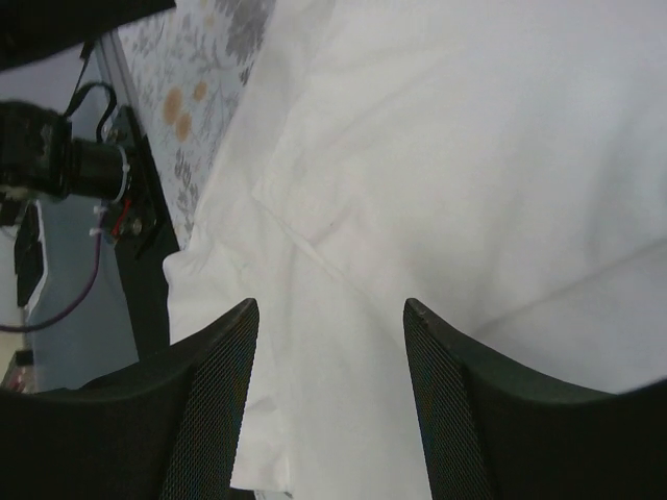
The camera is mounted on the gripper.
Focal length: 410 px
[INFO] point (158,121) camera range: 17.4 inches
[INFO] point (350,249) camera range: 9.7 inches
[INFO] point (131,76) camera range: 20.0 inches
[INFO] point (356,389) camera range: 9.2 inches
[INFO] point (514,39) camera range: 7.4 inches
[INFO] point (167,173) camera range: 16.4 inches
